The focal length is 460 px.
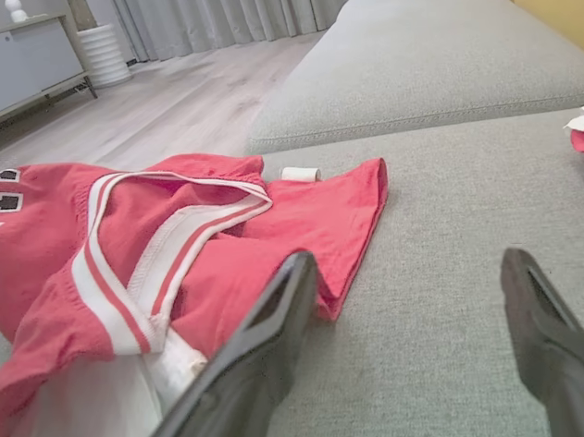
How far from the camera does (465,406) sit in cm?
16.9

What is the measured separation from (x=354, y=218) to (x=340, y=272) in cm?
4.9

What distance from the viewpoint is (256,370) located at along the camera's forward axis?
0.08 m

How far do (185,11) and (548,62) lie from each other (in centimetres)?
368.3

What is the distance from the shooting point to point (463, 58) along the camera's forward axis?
657mm

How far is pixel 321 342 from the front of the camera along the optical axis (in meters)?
0.22

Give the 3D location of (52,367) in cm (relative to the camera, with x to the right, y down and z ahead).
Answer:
(-8.6, 5.5, 18.8)

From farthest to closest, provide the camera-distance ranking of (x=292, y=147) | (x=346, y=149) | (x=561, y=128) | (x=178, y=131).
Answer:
(x=178, y=131) > (x=292, y=147) > (x=346, y=149) > (x=561, y=128)

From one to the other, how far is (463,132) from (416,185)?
0.394ft

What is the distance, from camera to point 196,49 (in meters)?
3.94

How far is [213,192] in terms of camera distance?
1.007 ft

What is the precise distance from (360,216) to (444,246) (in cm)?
6.0

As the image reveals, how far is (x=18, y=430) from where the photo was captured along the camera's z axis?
0.20 meters

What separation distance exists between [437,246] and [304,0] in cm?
367.6

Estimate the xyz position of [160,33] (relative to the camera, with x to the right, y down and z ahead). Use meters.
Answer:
(-1.003, -1.457, 3.938)

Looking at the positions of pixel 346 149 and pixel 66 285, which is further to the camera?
pixel 346 149

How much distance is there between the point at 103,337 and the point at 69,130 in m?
2.58

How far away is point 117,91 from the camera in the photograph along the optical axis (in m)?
3.23

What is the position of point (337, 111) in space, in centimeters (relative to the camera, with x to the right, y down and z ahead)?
(6.2, -14.8, 63.5)

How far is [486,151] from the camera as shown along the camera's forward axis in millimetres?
338

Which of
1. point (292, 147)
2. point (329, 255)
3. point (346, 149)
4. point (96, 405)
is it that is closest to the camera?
point (96, 405)

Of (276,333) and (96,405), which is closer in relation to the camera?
(276,333)

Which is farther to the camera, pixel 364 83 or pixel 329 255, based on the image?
pixel 364 83
